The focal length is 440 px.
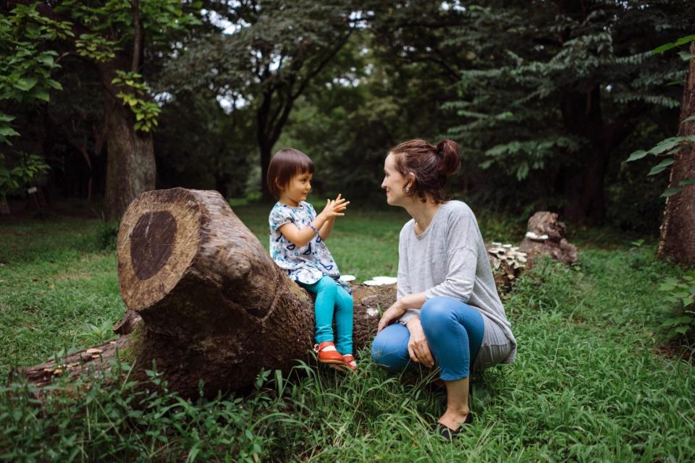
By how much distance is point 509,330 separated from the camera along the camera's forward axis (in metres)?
2.24

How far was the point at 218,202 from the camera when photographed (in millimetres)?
2107

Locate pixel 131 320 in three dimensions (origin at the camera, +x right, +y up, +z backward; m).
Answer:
(-1.40, -0.58, -2.85)

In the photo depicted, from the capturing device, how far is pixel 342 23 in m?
10.8

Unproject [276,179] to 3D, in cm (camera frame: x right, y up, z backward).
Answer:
(-42, 31, -264)

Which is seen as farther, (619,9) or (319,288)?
(619,9)

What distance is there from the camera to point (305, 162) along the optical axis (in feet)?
8.64

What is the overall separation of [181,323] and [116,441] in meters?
0.52

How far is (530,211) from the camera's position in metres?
8.84

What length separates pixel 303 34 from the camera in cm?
932

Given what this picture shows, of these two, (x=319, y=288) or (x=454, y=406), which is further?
(x=319, y=288)

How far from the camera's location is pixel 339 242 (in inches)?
340

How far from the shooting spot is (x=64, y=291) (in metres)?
4.20

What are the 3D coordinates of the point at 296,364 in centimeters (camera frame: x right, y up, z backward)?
(-27, -72, -237)

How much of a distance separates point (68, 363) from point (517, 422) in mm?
2134

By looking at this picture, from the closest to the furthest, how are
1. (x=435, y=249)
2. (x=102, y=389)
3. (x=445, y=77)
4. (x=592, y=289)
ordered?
(x=102, y=389)
(x=435, y=249)
(x=592, y=289)
(x=445, y=77)

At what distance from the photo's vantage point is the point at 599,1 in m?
7.02

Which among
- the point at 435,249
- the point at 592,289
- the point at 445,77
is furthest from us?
the point at 445,77

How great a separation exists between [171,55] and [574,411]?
11.0 meters

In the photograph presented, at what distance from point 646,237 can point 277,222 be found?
25.7 ft

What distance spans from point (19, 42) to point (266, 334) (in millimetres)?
4817

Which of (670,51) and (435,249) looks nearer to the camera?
(435,249)

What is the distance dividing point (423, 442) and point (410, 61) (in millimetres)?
11997
